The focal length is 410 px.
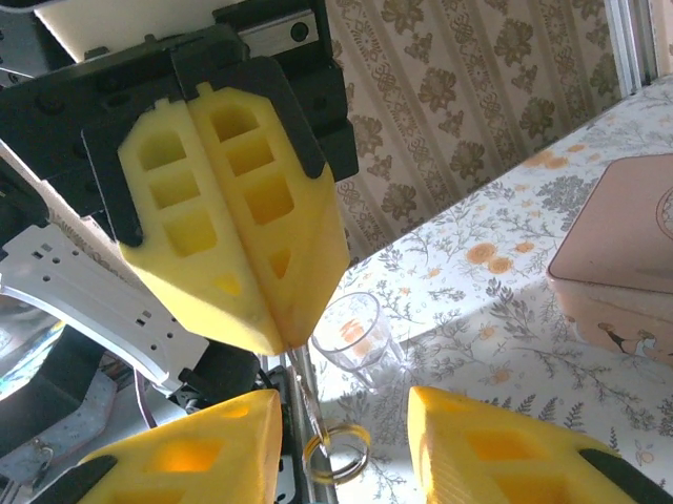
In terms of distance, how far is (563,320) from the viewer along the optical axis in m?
0.407

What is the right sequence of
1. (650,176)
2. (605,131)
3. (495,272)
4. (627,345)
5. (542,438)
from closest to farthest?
(542,438) < (627,345) < (650,176) < (495,272) < (605,131)

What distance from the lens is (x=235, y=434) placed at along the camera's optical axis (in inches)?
2.75

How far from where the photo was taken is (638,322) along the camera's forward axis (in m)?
0.314

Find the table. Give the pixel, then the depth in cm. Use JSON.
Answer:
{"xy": [494, 310], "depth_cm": 46.3}

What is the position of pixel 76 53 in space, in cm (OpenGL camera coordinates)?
(-7.8, 5.9, -12.0)

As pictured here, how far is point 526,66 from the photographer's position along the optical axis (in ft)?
2.225

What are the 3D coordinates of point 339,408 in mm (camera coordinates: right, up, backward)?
(0, -180, -469)

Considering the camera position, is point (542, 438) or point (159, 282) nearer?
point (542, 438)

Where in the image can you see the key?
(307, 394)

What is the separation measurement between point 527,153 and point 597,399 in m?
0.529

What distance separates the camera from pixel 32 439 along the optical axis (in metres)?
0.626

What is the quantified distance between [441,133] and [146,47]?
647 mm

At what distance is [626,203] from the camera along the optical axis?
0.364 m

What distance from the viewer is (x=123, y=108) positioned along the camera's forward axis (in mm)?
104

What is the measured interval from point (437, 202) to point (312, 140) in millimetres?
689

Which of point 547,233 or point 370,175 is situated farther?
point 370,175

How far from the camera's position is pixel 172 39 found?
119 mm

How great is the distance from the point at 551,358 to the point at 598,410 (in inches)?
2.44
